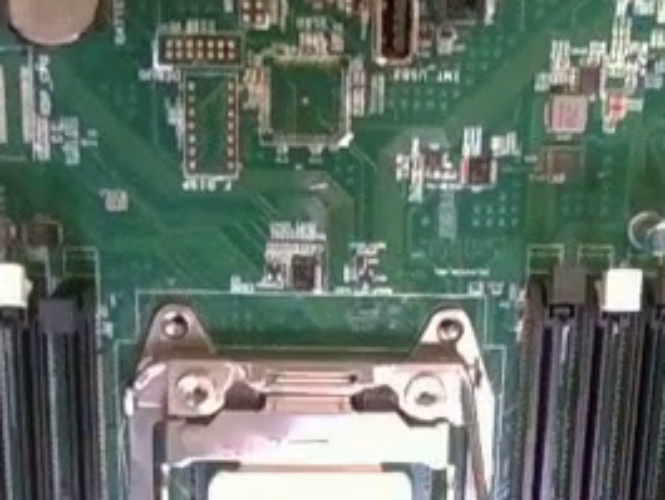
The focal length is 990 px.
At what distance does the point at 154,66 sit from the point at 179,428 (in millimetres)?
73

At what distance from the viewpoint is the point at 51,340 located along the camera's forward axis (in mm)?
199

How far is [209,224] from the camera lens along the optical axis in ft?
0.651

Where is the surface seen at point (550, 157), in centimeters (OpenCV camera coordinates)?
(4.3, -1.8, 19.5)

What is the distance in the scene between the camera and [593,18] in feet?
0.626

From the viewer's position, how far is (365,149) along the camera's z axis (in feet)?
0.641

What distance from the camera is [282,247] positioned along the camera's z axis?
200mm

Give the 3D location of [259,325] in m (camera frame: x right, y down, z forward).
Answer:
(-0.015, 0.015, 0.203)

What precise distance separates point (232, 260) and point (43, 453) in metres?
0.057

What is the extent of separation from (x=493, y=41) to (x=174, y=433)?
10.0cm

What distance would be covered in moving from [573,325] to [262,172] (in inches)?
2.74

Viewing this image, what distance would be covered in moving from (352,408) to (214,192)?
0.052m

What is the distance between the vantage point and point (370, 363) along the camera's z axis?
0.201m

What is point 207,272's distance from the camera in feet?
0.657

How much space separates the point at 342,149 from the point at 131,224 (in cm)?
4.5

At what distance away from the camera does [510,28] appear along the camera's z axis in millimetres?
191

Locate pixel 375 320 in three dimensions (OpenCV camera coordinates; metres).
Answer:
(0.009, 0.014, 0.203)

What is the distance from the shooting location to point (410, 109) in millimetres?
194
